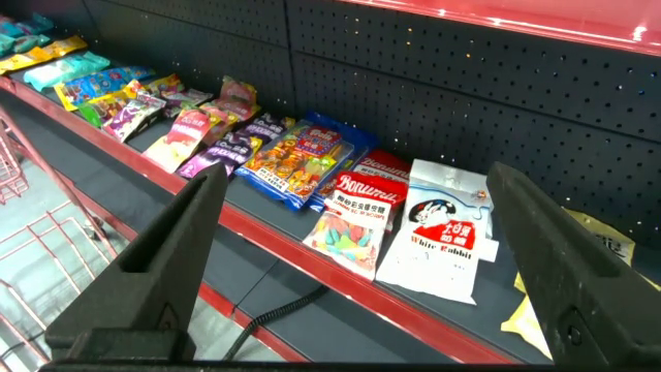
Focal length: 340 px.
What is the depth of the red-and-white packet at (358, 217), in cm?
58.1
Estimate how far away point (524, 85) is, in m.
0.51
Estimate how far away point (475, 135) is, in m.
0.60
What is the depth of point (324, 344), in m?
0.84
